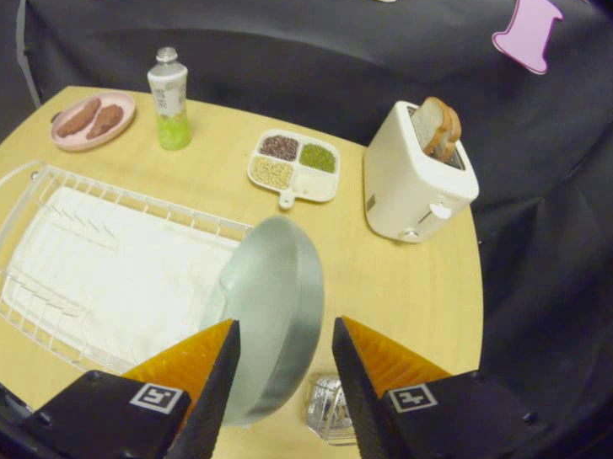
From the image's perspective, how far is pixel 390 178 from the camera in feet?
1.34

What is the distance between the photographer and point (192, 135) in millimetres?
517

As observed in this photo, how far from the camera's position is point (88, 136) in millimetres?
420

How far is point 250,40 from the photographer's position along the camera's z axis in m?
0.45

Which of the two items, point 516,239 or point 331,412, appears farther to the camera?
point 516,239

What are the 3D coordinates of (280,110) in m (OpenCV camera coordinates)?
(-0.063, -0.344, 0.625)

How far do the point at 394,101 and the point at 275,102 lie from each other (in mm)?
292

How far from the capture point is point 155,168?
0.44 metres

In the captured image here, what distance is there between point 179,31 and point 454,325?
921mm

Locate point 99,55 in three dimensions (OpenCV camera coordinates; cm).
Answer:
(-56.1, -54.4, 40.8)

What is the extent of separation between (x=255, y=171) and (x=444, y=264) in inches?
16.62

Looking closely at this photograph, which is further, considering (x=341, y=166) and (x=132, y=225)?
(x=341, y=166)

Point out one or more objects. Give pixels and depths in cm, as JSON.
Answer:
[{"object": "white dish rack", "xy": [79, 261], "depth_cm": 29.7}]

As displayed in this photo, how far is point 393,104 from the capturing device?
0.56 meters

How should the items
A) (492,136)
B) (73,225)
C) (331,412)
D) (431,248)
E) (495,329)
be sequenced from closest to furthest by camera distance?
(331,412) < (73,225) < (431,248) < (492,136) < (495,329)

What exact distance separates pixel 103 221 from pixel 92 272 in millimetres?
100

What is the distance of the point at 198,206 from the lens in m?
0.42

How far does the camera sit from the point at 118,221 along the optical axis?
1.161 ft
